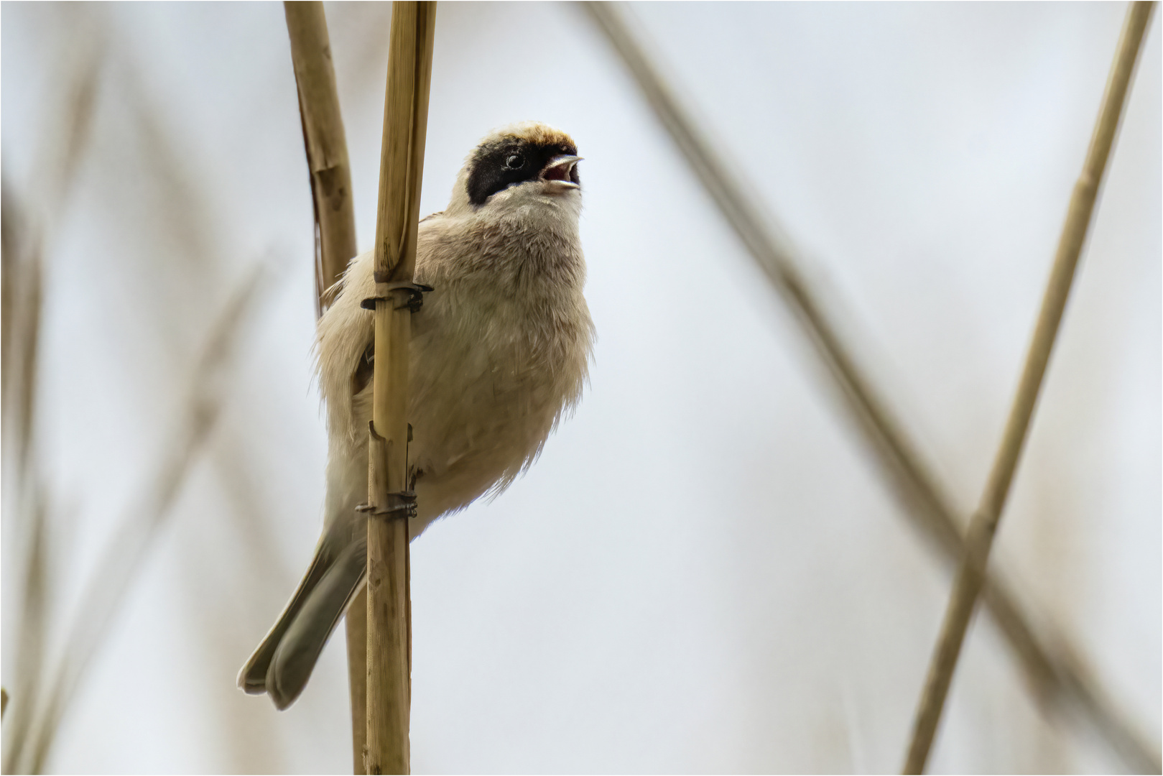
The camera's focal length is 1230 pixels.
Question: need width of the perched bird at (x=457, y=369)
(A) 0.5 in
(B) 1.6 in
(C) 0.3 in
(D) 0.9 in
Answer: (B) 1.6 in

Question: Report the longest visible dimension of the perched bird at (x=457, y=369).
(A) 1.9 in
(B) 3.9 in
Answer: (B) 3.9 in

